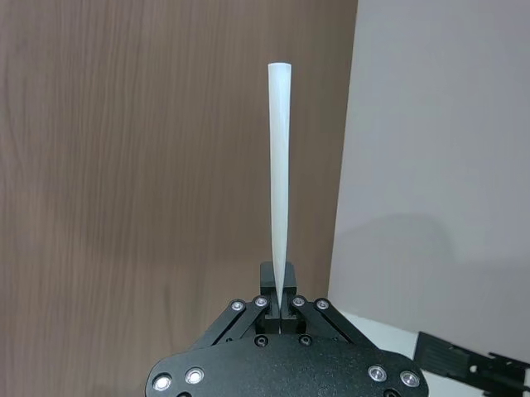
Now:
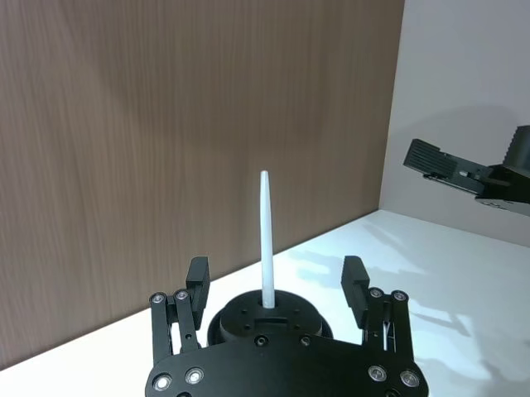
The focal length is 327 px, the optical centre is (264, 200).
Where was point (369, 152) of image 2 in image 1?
[319, 250]
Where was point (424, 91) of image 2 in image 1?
[366, 195]
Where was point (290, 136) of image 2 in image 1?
[249, 243]
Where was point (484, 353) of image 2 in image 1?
out of view
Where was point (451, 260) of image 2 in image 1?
hidden
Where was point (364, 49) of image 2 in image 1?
[315, 157]
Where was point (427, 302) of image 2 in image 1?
out of view
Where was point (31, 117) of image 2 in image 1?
out of view
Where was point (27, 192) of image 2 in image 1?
out of view
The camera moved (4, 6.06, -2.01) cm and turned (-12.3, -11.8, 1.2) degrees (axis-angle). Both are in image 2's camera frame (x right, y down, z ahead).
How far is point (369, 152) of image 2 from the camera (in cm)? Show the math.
Same point in image 1: (319, 250)
Lens distortion: small
With the camera's turn undone = (319, 250) rotated by (12.3, 11.8, -1.2) degrees = (391, 178)
Parallax in y = 178 − 152 = 26 px
Pixels from centre = 178 − 200 = -22 px
Depth = (focal length × move down − pixels from centre × move ahead) / parallax = (327 × 6.06 − (-22) × (-2.01)) / 26 = (1981.62 − 44.22) / 26 = 1937.4 / 26 = 74.5 cm
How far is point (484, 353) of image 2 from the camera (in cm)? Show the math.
Same point in image 1: out of view, so can't triangulate
Depth ≈ 36.4 cm
